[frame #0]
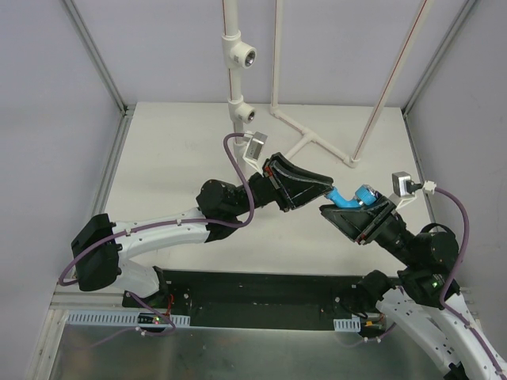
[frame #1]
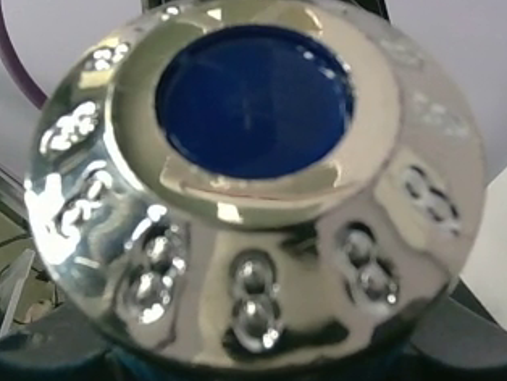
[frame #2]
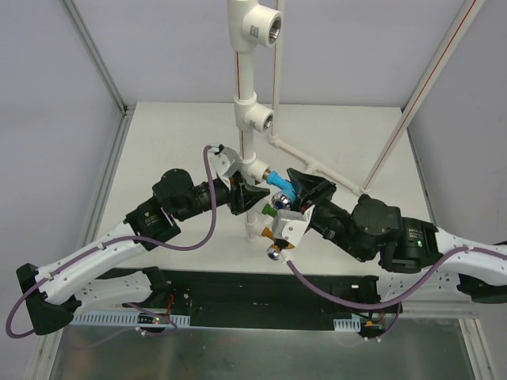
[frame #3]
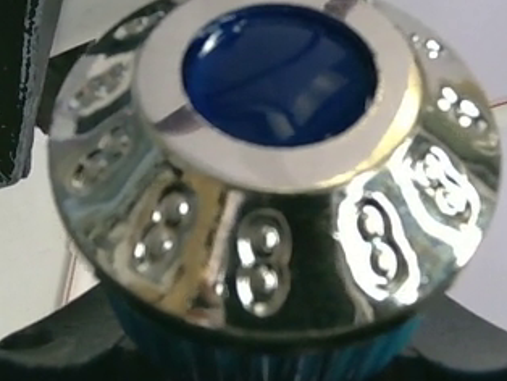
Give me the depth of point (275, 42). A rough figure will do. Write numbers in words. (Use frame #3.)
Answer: Seventy-five millimetres
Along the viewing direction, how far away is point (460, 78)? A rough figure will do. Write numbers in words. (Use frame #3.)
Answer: Seventy-seven millimetres
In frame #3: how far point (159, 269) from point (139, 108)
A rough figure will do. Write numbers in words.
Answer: Eighteen millimetres
